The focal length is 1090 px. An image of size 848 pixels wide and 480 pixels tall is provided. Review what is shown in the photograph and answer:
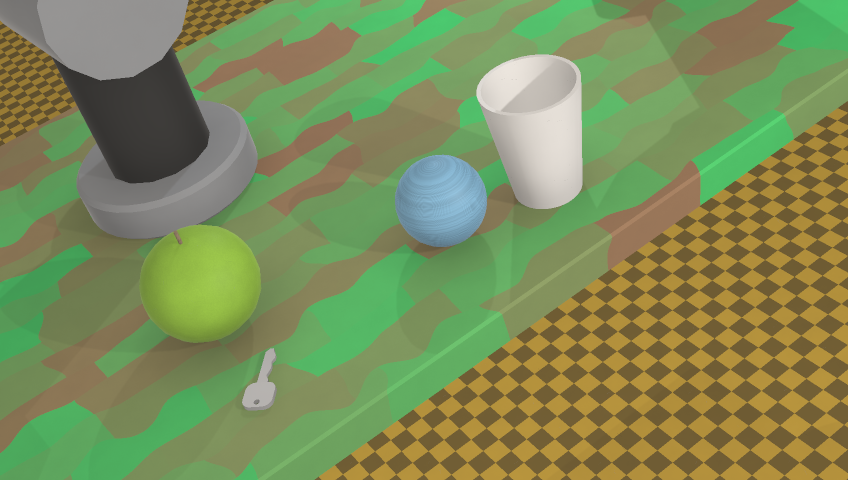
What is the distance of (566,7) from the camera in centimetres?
97.1

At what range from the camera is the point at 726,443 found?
1.67 metres

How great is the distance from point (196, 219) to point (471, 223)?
0.23 m

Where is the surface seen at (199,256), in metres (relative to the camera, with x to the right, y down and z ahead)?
(-0.145, 0.011, 0.705)

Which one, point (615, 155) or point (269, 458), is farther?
point (615, 155)

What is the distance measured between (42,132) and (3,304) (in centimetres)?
23.9

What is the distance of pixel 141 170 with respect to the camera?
842 mm

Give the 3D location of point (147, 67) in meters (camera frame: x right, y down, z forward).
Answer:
(-0.197, -0.123, 0.777)

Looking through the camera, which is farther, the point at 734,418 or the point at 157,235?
the point at 734,418

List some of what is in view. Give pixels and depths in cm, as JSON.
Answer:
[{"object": "key", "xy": [262, 387], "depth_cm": 70.0}]

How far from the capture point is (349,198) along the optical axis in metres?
0.83

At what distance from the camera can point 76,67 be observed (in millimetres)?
743

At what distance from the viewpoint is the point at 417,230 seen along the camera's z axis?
2.418 ft

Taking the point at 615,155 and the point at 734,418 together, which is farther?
the point at 734,418

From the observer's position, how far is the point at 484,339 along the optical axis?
2.326ft

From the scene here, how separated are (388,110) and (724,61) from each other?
0.896ft

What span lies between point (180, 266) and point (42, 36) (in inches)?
7.13

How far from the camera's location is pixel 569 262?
0.73 metres
